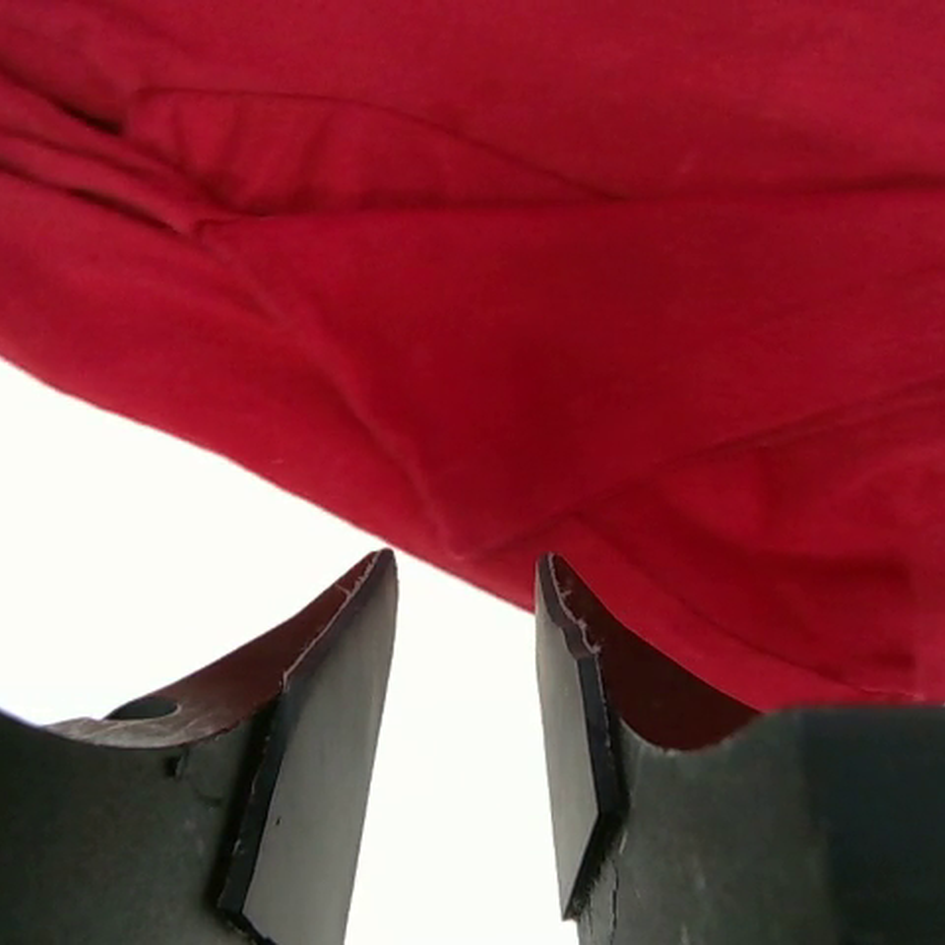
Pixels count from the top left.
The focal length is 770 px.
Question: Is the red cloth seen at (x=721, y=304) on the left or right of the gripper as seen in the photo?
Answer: right

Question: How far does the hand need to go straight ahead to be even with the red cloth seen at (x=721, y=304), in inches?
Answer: 2.9 inches

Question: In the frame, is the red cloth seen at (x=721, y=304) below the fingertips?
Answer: no

